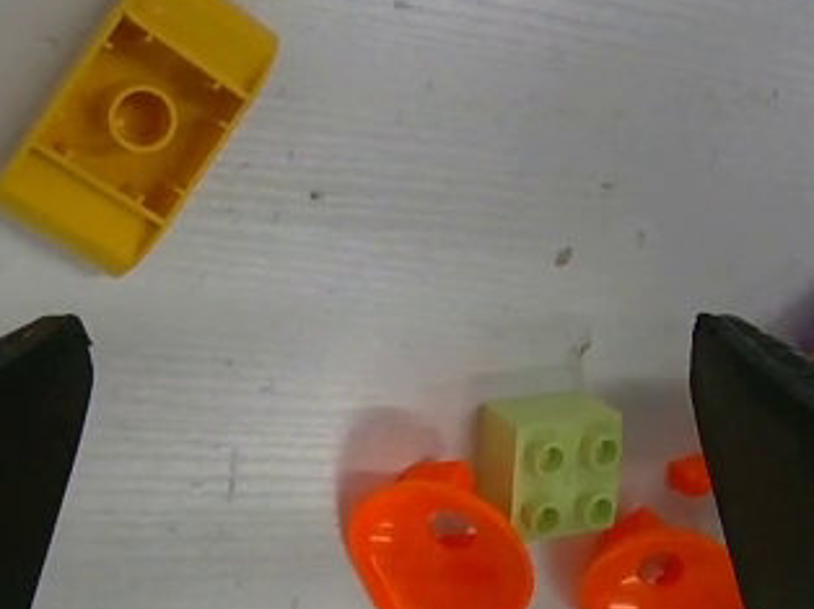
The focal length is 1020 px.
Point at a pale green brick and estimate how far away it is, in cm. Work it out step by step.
Pixel: (553, 465)
Edge pixels: (546, 392), (546, 540)
Span in the image = 540 - 392 = 148 px
Physical span ~ 3.7 cm
Distance from the camera = focal length * physical span / span in the image = 1020 * 3.7 / 148 = 25.5 cm
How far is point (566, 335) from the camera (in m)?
0.271
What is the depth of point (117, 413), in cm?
22.6
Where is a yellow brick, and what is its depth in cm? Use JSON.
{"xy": [136, 110], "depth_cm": 20.2}
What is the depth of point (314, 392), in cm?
24.5
